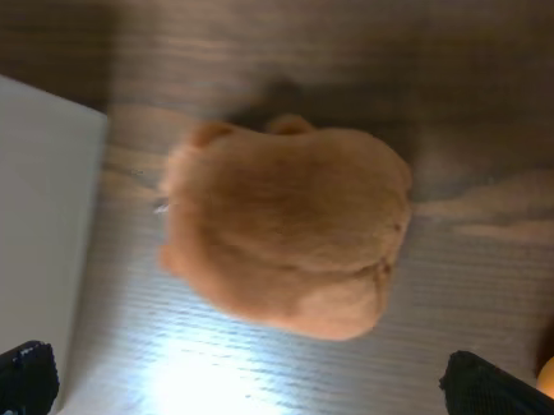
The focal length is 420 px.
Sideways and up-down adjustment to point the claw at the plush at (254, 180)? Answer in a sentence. Shift 0.3 centimetres to the right and 2.1 centimetres up.
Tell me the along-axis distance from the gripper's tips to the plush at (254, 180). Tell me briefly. The plush at (254, 180): 8.2 centimetres.
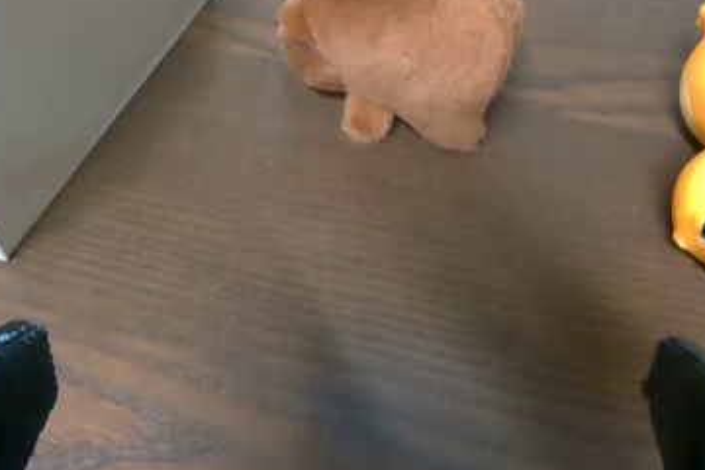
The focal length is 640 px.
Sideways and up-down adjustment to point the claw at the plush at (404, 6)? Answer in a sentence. Shift 2.2 centimetres to the right and 1.9 centimetres up.
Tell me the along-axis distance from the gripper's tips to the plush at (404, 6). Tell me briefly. The plush at (404, 6): 17.2 centimetres.
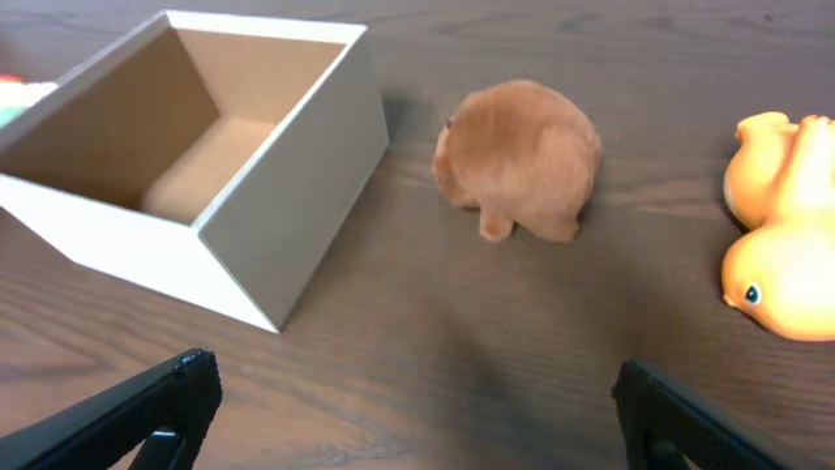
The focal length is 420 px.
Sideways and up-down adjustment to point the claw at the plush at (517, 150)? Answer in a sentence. Shift 5.7 centimetres to the right and 1.4 centimetres up.
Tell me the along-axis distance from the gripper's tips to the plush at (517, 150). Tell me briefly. The plush at (517, 150): 16.6 centimetres.
